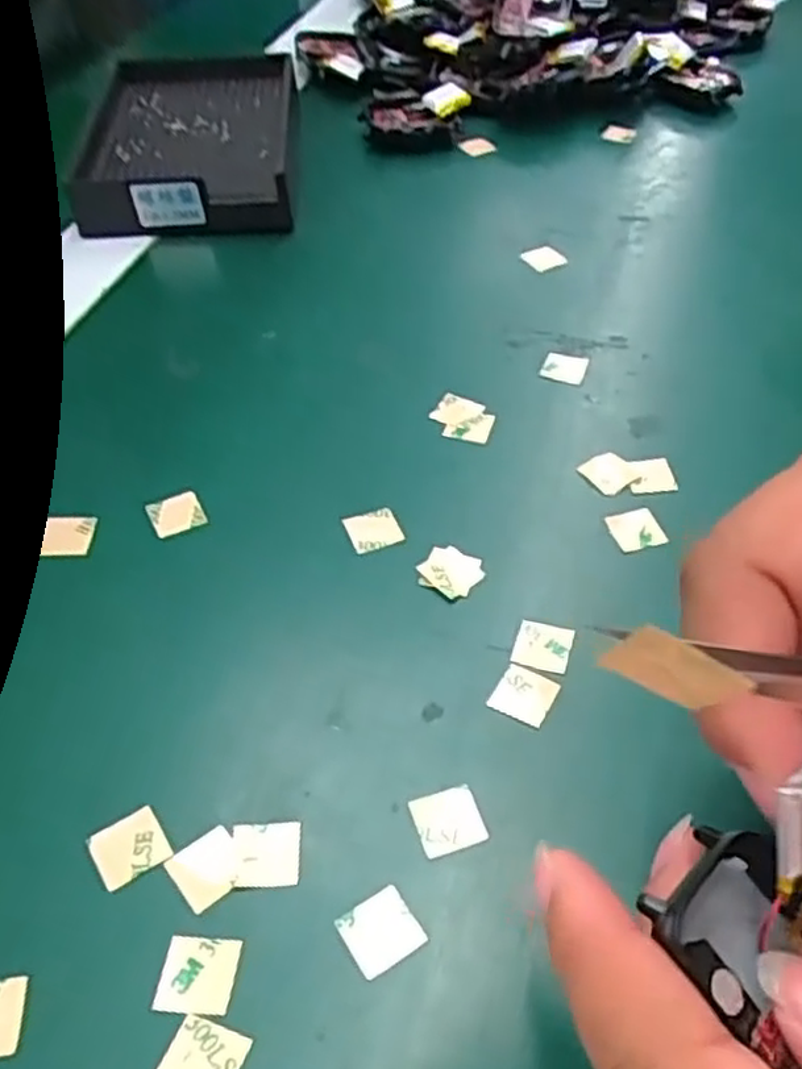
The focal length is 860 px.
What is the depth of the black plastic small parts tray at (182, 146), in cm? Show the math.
Opposite edges: (77, 156), (292, 156)
Real size ≈ 10.1 cm
Size in pixels = 292 − 77 = 215 px
Depth = focal length × real size / size in pixels = 860 × 10.1 / 215 = 40.4 cm
